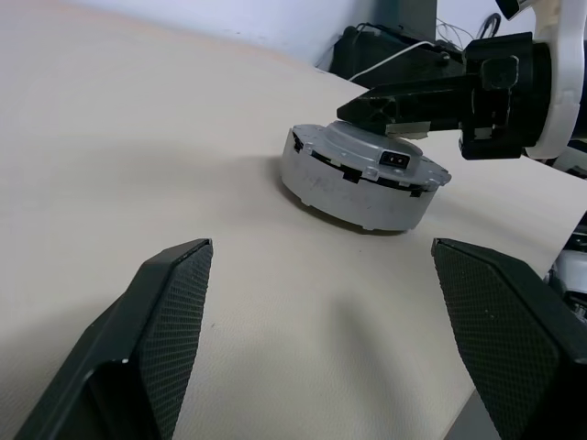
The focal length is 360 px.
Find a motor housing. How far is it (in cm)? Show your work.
Position in the image: (354, 188)
Edge pixels: (285, 145), (429, 202)
Size in pixels = sqrt((429 - 285)**2 + (202 - 145)**2) = 155 px
True size ~ 9.1 cm
Distance from the camera = focal length * true size / size in pixels = 360 * 9.1 / 155 = 21.1 cm
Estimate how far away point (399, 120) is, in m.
0.170
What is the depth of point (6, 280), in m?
0.118
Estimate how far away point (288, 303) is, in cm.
14.6
